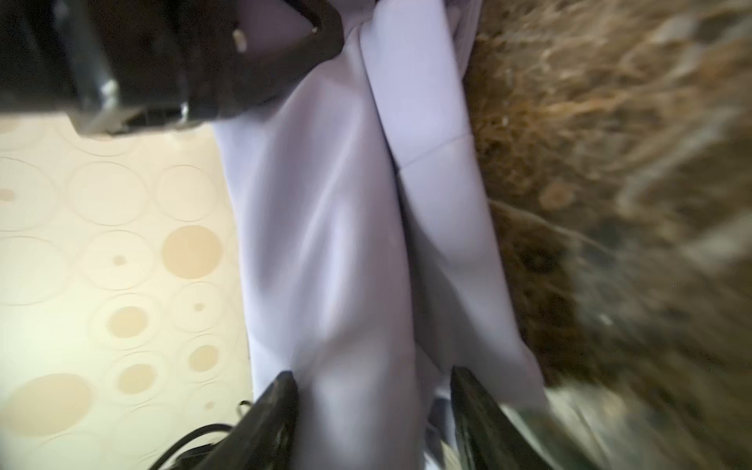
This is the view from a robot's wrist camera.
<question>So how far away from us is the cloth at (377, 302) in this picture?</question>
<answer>8.6cm</answer>
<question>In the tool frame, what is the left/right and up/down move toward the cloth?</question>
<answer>0.1cm right / 3.1cm up</answer>
